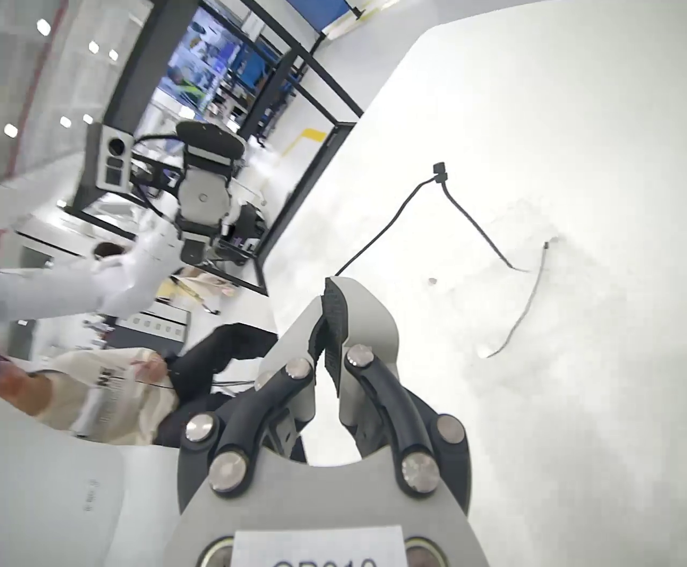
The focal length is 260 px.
For this image, determine the depth of point (x=62, y=72). Give it in metres. Round it. Return JSON. Answer: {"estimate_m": 3.2}
For this image, determine the depth of point (x=83, y=542). Give it in metres. Round it. Return JSON. Answer: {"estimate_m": 0.3}
For this image, determine the depth of point (x=89, y=21). Give it in metres. Round it. Return JSON. Answer: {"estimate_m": 3.1}
For this image, determine the depth of point (x=304, y=9). Give it in metres. Round it. Return JSON. Answer: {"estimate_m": 2.9}
For this image, determine the depth of point (x=42, y=279). Give it in metres. Round it. Return JSON. Answer: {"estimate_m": 0.4}
For this image, determine the depth of point (x=198, y=66). Give it in metres. Round it. Return JSON. Answer: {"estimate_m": 2.7}
